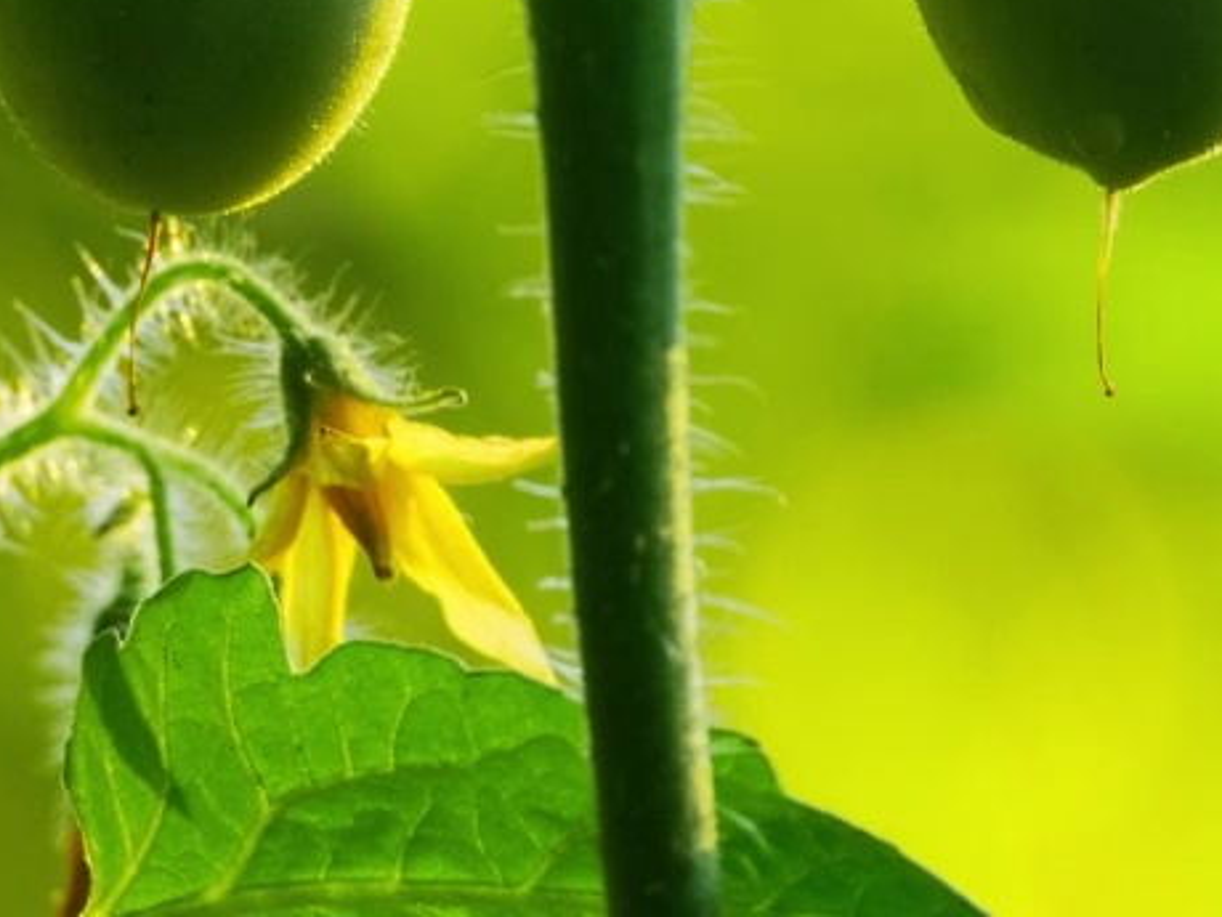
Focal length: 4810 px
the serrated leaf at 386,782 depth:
9.0 inches
